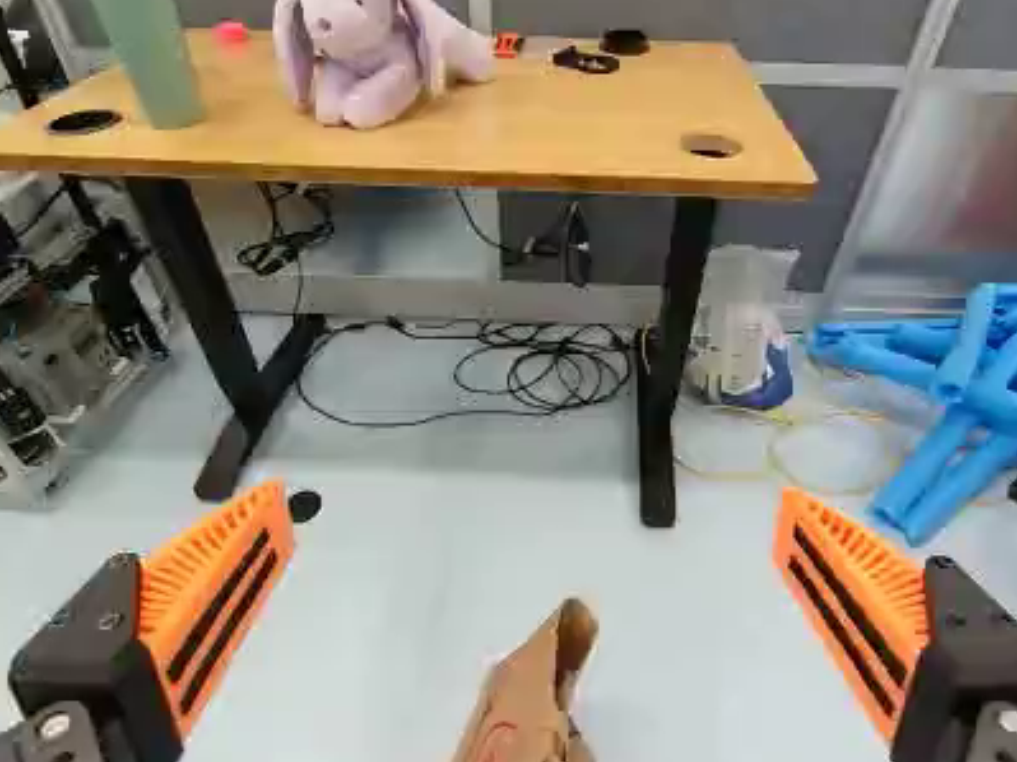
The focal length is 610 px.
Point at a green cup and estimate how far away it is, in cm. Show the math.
Position in the image: (151, 44)
Edges: (113, 47), (180, 30)
Size in pixels = sqrt((180 - 113)^2 + (47 - 30)^2) = 69 px
Real size ≈ 7.8 cm
Distance from the camera = focal length * real size / size in pixels = 610 * 7.8 / 69 = 69.0 cm
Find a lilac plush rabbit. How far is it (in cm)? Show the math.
Position in the image: (360, 39)
Edges: (282, 69), (435, 0)
Size in pixels = sqrt((435 - 282)^2 + (69 - 0)^2) = 168 px
Real size ≈ 21.3 cm
Distance from the camera = focal length * real size / size in pixels = 610 * 21.3 / 168 = 77.3 cm
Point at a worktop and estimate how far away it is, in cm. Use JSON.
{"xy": [544, 156], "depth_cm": 74.2}
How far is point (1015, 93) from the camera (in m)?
1.229
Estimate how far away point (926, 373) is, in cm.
124.8
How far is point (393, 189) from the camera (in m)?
1.425
